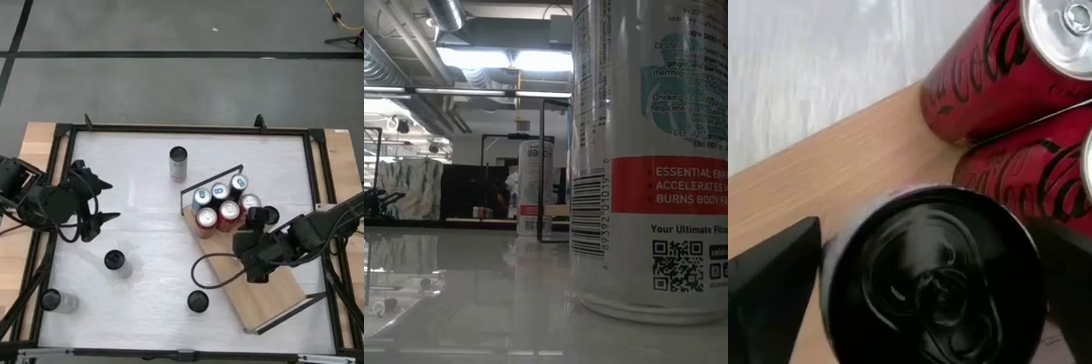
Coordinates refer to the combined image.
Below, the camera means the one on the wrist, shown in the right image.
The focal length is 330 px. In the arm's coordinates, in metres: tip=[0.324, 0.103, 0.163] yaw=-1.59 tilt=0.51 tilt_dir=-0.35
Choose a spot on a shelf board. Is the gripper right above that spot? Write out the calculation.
Shelf board: at (774, 211)
Spot straight below the gripper: (926, 236)
Error right in the picture: about -0.068 m
Error up in the picture: about 0.011 m
Picture right, in the arm's axes = (cos(yaw), sin(yaw)) = (cos(-1.59), sin(-1.59)) = (-0.019, -1.000)
Picture up, in the arm's axes = (-sin(yaw), cos(yaw)) = (1.000, -0.019)
Move = error right * picture right + error up * picture up = -0.068 * (-0.019, -1.000) + 0.011 * (1.000, -0.019) = (0.012, 0.068) m
New position = tip + move = (0.324, 0.103) + (0.012, 0.068) = (0.336, 0.171) m
Distance to move = sqrt(0.012^2 + 0.068^2) = 0.069 m
Lined up (within 0.02 m)? 0.069 >= 0.02, so no
